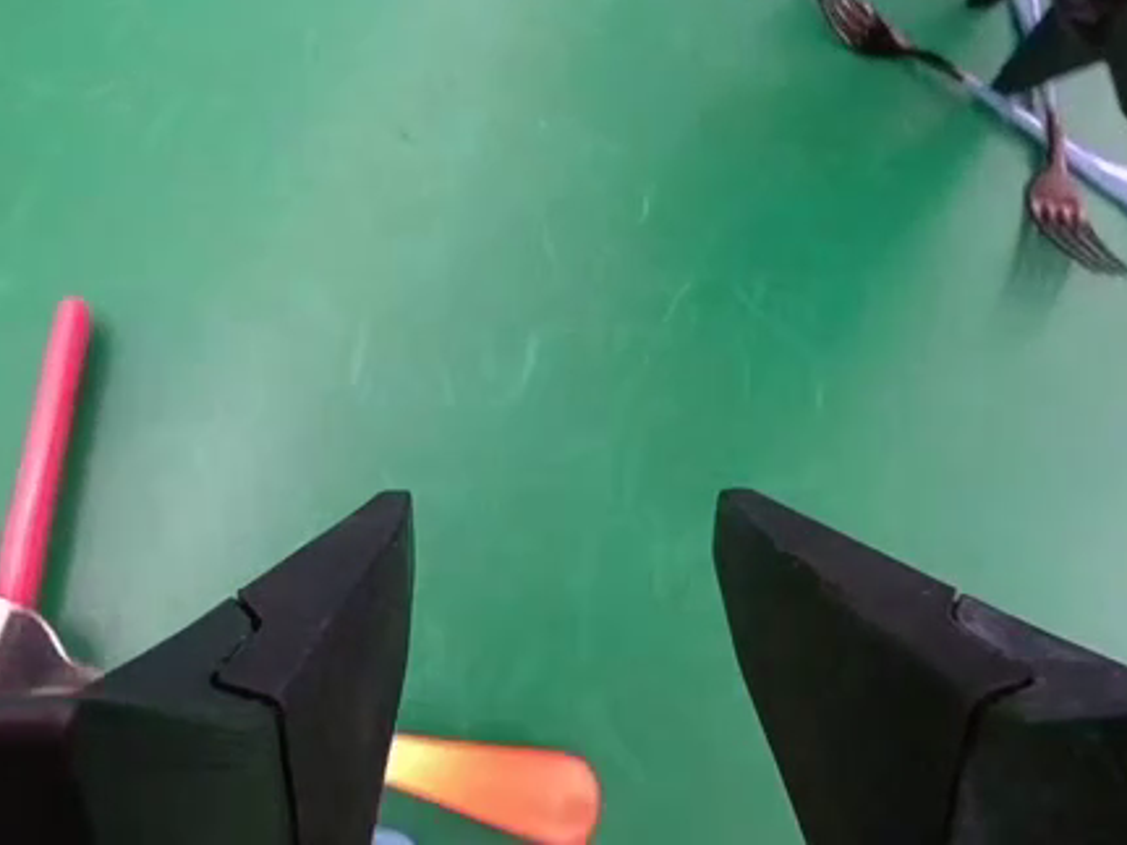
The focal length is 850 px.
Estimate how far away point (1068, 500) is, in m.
0.268
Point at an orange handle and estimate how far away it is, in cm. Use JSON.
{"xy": [482, 791], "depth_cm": 20.8}
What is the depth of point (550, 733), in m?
0.224
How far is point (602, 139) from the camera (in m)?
0.286
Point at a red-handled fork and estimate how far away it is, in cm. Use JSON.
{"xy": [37, 469], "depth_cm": 21.4}
